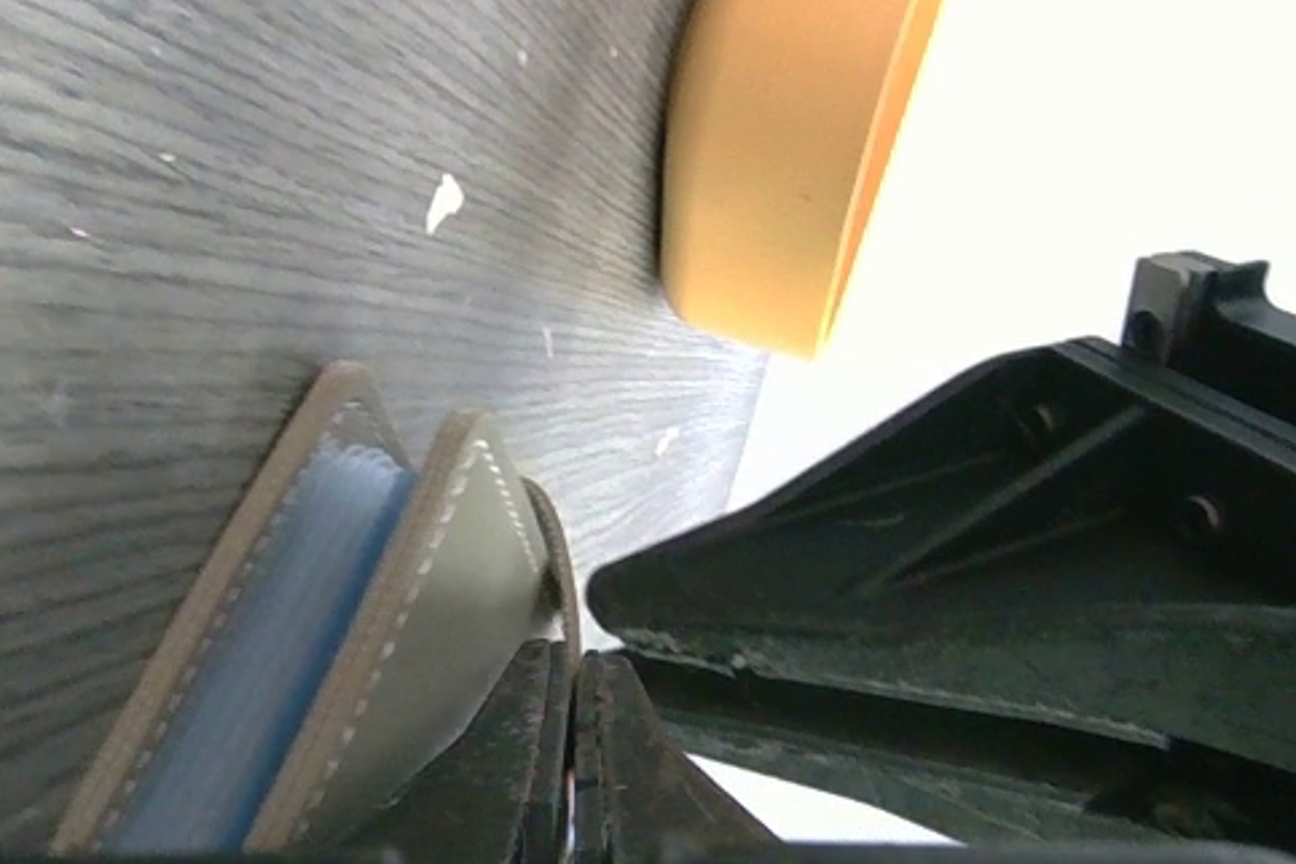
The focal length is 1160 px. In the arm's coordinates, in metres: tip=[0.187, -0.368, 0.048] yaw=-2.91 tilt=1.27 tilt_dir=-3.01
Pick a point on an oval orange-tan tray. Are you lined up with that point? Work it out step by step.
Oval orange-tan tray: pixel (817, 6)
Where the gripper would land if it went straight down: (565, 677)
Error right in the image ~ 0.151 m
Error up in the image ~ 0.007 m
Image right, in the arm's axes = (cos(yaw), sin(yaw)) = (cos(-2.91), sin(-2.91)) = (-0.973, -0.230)
Image up, in the arm's axes = (-sin(yaw), cos(yaw)) = (0.230, -0.973)
Move = error right * image right + error up * image up = 0.151 * (-0.973, -0.230) + 0.007 * (0.230, -0.973) = (-0.145, -0.042) m
Target = tip + move = (0.187, -0.368) + (-0.145, -0.042) = (0.042, -0.410) m
Length of the move = sqrt((-0.145)**2 + (-0.042)**2) = 0.151 m
Lined up (within 0.02 m)? 0.151 >= 0.02, so no
